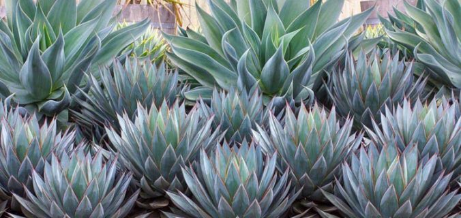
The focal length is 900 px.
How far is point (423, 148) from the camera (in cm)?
362.8
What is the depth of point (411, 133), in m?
3.718
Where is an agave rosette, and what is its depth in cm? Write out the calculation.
Position in the image: (161, 148)
Endpoints: (134, 178), (194, 108)
Apparent size = √((194 - 134)² + (178 - 108)²) = 92 px
Real size ≈ 37.0 cm
Depth = focal length · real size / apparent size = 900 · 37.0 / 92 = 362.0 cm
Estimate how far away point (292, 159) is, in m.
3.575
